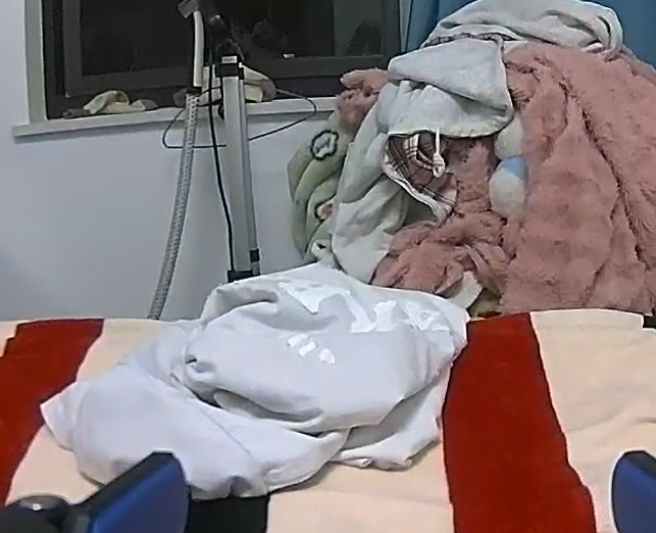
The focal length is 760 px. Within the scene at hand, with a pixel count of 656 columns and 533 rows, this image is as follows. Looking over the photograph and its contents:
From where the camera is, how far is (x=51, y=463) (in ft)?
1.646

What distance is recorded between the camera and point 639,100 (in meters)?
1.224

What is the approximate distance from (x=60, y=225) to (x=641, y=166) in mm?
1444

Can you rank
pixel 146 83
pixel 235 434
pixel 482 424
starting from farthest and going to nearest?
pixel 146 83 > pixel 482 424 > pixel 235 434

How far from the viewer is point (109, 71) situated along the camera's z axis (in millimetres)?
1945

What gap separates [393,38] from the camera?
1869 mm

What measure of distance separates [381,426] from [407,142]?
0.828m

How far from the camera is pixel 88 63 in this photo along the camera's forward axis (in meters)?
1.940

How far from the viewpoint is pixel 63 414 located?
1.779ft

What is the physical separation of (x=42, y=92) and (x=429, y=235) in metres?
1.190

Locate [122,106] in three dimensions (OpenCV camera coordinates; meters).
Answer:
(-0.541, -0.417, 1.901)

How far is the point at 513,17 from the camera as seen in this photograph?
4.521 feet

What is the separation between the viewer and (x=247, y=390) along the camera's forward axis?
48.8cm

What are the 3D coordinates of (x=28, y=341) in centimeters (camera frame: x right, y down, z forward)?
(-29.5, 7.2, 69.8)

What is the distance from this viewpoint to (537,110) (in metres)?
1.187

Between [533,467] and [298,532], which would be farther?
[533,467]

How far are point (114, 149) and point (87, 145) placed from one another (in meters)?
0.080

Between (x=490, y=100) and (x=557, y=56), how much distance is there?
143 mm

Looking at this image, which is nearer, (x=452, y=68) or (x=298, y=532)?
(x=298, y=532)

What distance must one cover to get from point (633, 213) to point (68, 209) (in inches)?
55.36

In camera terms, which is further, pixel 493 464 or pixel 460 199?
pixel 460 199

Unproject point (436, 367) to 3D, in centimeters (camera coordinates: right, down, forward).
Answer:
(8.1, 7.6, 56.3)

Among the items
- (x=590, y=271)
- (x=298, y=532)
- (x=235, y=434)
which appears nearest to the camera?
(x=298, y=532)
